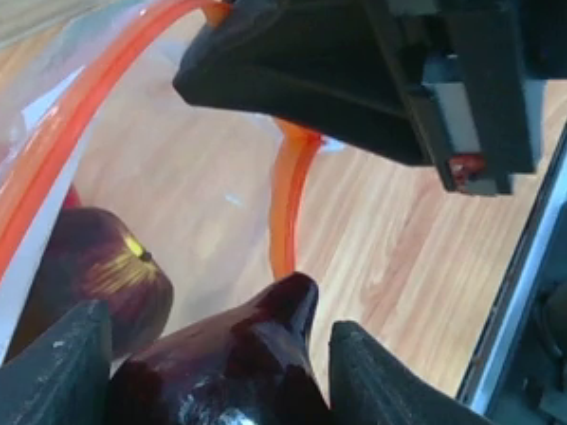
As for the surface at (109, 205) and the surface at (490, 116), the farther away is the surface at (109, 205).
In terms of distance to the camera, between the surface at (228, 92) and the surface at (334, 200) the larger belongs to the surface at (334, 200).
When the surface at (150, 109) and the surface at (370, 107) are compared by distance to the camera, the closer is the surface at (370, 107).
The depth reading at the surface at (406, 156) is 195 mm.
